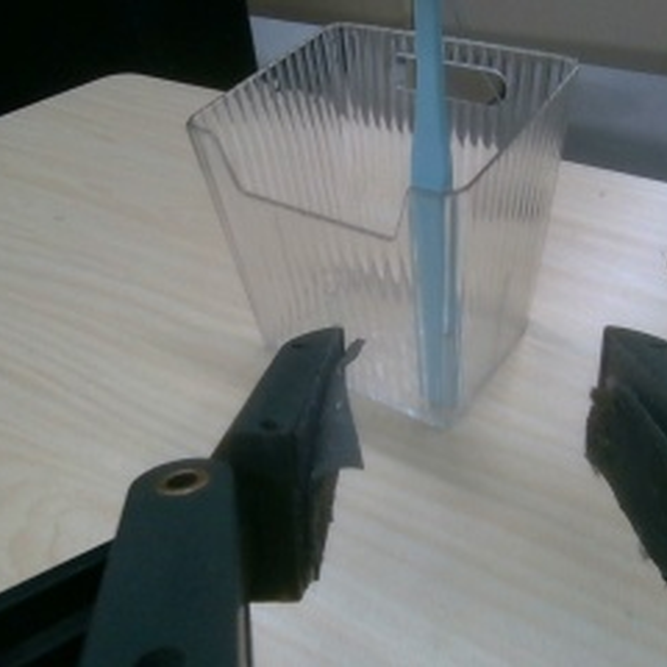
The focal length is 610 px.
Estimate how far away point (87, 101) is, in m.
0.503
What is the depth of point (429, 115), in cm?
15.3
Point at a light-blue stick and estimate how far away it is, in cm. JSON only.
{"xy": [434, 223], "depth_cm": 16.7}
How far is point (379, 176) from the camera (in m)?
0.278
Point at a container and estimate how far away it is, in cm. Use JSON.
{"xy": [304, 134], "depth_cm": 25.1}
